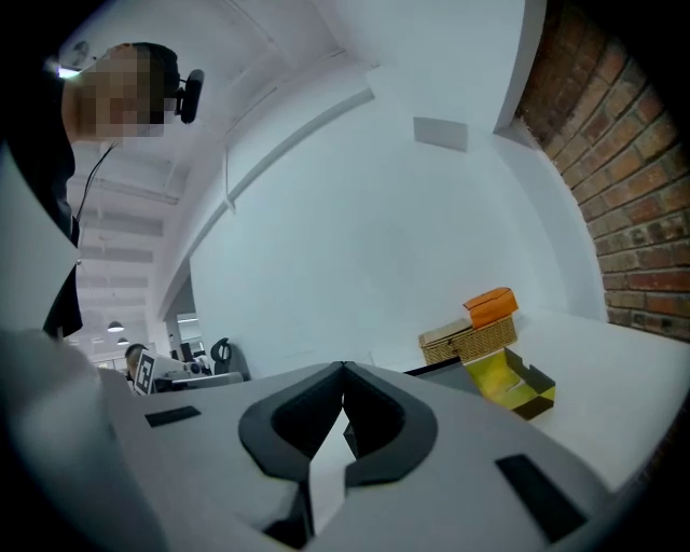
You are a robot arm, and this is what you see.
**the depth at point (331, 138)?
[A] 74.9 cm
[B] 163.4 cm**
[A] 74.9 cm

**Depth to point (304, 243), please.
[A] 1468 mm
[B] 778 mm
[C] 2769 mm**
[B] 778 mm

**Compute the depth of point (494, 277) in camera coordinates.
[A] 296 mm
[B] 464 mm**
[B] 464 mm

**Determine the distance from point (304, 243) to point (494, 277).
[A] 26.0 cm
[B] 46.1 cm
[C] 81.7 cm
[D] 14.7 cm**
[C] 81.7 cm

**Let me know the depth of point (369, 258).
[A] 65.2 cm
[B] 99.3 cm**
[A] 65.2 cm

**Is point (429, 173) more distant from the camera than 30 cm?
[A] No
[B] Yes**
[B] Yes

